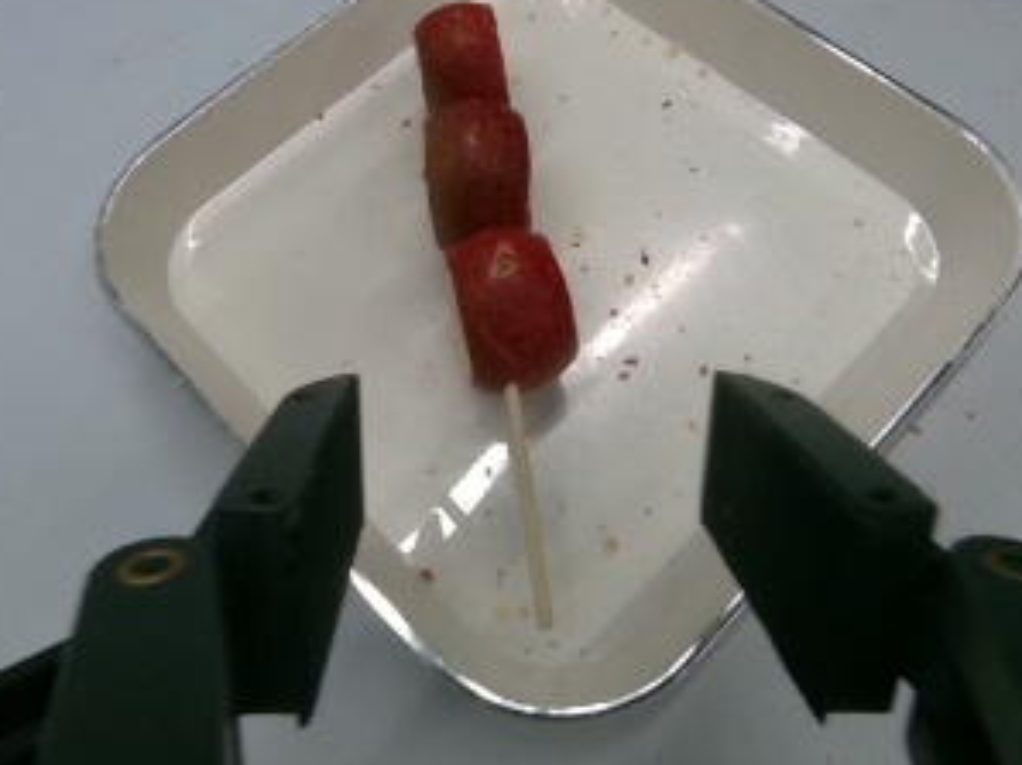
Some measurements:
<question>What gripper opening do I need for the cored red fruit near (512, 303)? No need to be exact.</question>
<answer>The cored red fruit near (512, 303): about 2 cm.</answer>
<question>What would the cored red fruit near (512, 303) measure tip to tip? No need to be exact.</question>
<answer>3 cm or so.</answer>
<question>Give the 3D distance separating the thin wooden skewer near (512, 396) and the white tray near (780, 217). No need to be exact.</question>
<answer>Approximately 8 cm.</answer>
